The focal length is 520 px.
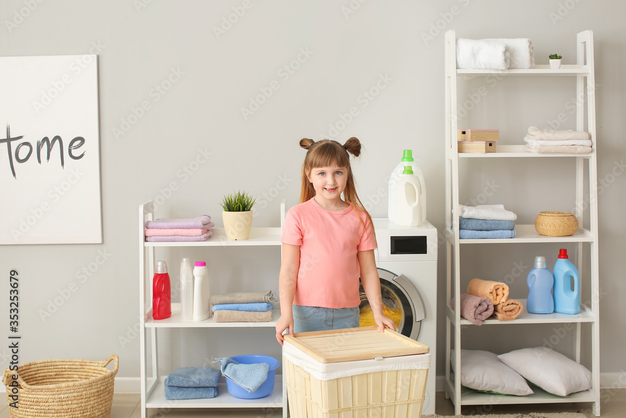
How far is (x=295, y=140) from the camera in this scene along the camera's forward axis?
98.7 inches

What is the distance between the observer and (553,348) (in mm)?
2600

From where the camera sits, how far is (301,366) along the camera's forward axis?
133cm

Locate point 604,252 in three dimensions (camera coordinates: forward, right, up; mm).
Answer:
(2553, 1421, -214)

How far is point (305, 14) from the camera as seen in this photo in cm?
246

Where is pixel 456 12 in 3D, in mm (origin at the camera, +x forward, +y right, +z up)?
(2459, 675, 923)

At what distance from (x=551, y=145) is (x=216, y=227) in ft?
5.13

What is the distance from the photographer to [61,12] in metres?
2.46

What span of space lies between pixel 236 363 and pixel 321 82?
4.46ft

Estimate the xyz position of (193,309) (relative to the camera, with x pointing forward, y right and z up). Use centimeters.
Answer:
(227, -52, -43)

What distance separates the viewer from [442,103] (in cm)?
250

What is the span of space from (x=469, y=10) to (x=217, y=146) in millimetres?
1352

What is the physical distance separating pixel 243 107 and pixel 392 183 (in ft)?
2.62

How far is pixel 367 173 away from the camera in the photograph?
253cm

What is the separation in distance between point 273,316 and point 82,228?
1026 mm

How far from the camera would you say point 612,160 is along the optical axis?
252cm

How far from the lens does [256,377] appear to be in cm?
225

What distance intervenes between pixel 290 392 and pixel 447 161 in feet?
4.68
